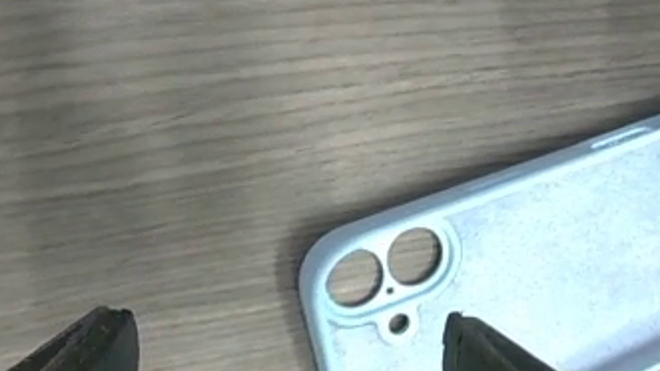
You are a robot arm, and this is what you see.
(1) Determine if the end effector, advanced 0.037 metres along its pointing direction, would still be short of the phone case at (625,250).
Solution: Yep
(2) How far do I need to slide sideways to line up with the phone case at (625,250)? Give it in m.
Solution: 0.100 metres right, more or less.
